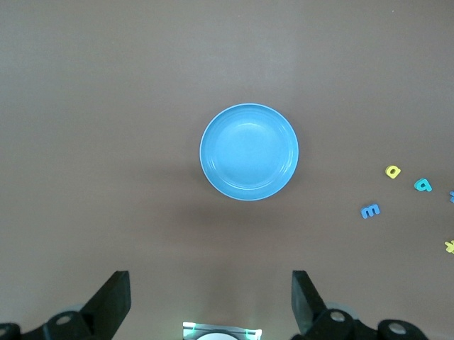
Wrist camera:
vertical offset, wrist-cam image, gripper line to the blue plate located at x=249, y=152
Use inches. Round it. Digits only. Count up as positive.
+3
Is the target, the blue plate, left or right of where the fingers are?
right
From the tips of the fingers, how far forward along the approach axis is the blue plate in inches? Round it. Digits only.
16
